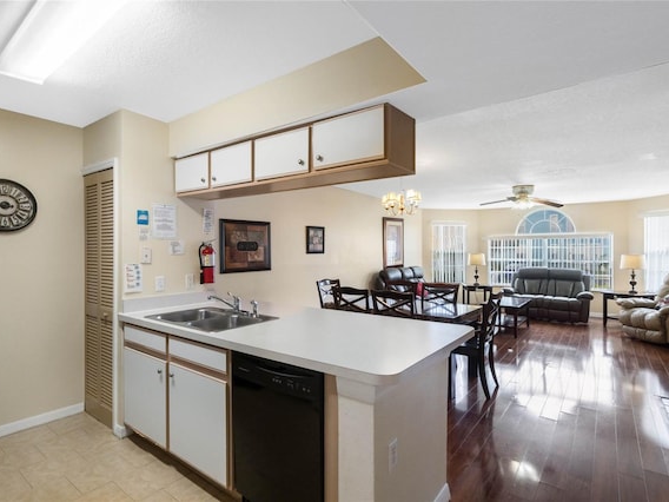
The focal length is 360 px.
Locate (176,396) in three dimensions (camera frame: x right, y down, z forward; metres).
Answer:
(-0.97, 0.89, 2.22)

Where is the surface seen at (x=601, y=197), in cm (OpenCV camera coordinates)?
(516, -104, 707)

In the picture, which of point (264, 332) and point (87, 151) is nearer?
point (264, 332)

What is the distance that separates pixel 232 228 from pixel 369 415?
3061 mm

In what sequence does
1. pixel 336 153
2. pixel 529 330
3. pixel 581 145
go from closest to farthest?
pixel 336 153
pixel 581 145
pixel 529 330

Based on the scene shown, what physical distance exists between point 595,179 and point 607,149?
1.81 meters

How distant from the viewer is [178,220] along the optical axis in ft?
9.77

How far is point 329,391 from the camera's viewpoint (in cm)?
157

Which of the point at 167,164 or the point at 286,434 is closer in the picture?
the point at 286,434

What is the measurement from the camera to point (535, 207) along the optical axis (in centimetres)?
840

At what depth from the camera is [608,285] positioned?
7709 mm

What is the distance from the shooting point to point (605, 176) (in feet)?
16.6

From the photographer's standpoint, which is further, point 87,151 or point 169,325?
point 87,151

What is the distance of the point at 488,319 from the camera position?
3.58 meters

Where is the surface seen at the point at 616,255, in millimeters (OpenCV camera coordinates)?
(5808, 85, 7537)

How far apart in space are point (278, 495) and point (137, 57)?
2.38 m

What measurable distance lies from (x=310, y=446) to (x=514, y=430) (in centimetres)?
199

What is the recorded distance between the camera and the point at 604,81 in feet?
7.59

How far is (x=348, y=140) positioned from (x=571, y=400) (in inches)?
127

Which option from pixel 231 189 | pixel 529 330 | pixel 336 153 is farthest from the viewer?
pixel 529 330

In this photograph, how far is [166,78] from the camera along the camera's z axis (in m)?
2.21

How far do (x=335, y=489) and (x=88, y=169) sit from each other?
3.01 m

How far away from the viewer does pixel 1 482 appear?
2.17 m
